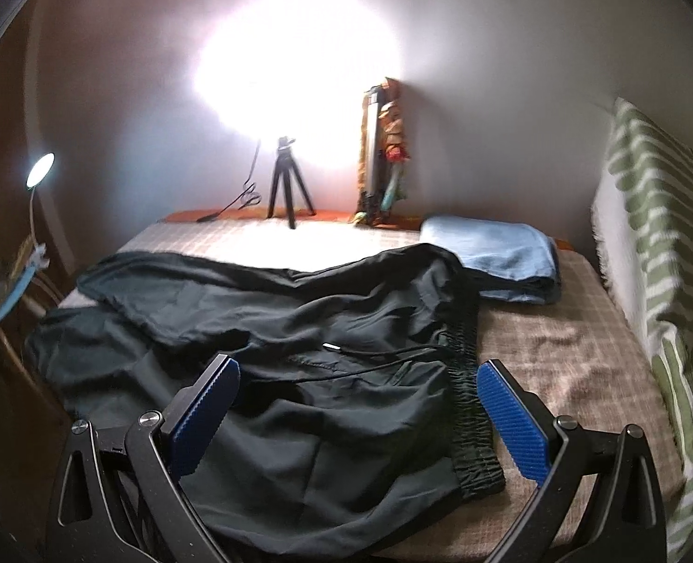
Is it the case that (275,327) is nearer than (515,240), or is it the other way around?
(275,327)

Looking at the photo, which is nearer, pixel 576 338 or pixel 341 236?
pixel 576 338

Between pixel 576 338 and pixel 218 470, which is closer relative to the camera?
pixel 218 470

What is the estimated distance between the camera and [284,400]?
0.268m

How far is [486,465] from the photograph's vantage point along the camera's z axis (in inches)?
8.13

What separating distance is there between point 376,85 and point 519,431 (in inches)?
24.52

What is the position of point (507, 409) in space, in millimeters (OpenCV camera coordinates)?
(56, 45, 81)

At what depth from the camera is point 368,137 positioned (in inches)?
22.11

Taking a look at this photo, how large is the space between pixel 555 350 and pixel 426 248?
25.4cm

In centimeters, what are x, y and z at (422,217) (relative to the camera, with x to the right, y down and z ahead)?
(18.3, -15.3, 65.7)

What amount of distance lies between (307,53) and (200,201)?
52.5 centimetres

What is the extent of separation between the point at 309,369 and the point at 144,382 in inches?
8.70

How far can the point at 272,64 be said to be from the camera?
1.660 feet

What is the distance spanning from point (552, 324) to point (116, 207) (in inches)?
56.17

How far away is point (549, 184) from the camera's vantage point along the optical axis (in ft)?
1.762

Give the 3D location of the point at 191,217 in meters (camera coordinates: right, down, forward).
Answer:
(-0.447, -0.182, 0.720)

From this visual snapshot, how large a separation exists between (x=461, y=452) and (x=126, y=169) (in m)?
1.187

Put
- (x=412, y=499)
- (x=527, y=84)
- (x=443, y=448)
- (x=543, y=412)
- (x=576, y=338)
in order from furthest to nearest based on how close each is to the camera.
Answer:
(x=527, y=84)
(x=576, y=338)
(x=443, y=448)
(x=412, y=499)
(x=543, y=412)

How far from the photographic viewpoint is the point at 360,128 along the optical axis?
1.886ft

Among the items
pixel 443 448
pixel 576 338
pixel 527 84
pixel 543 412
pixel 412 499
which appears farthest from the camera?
pixel 527 84

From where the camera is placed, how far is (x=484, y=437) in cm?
23.3

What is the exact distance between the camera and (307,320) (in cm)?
37.2

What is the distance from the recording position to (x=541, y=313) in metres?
0.392
